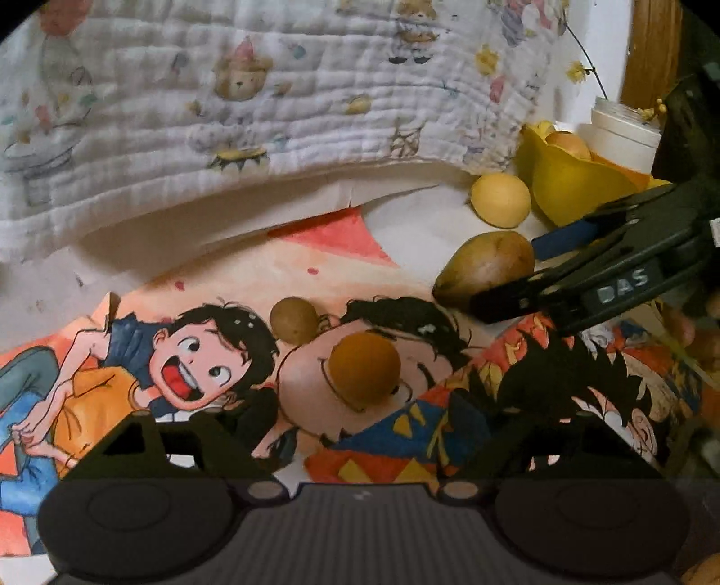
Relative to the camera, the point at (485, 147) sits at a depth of 262mm.
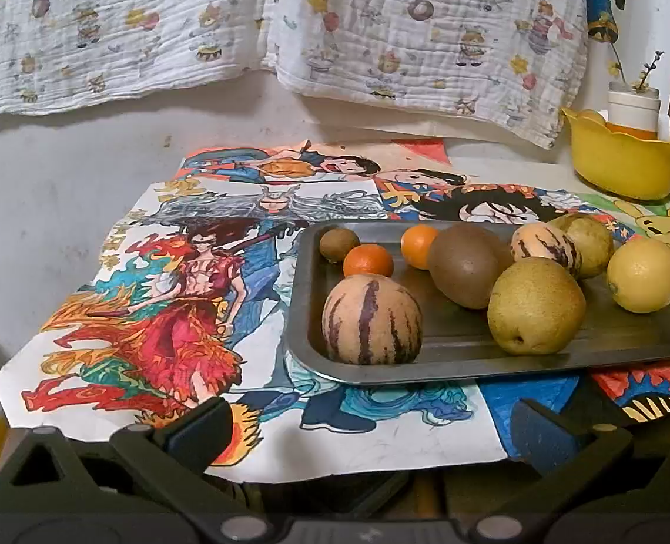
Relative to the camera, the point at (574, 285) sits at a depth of 205mm.
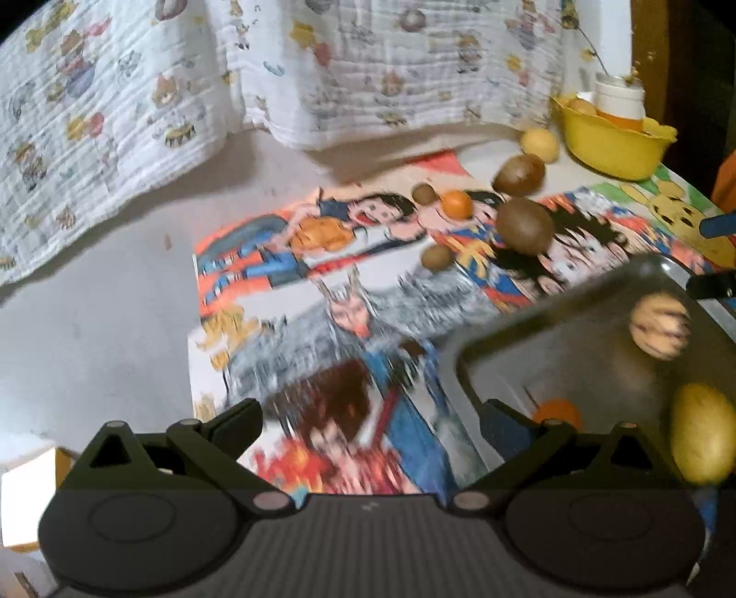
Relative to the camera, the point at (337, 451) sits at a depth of 195mm.
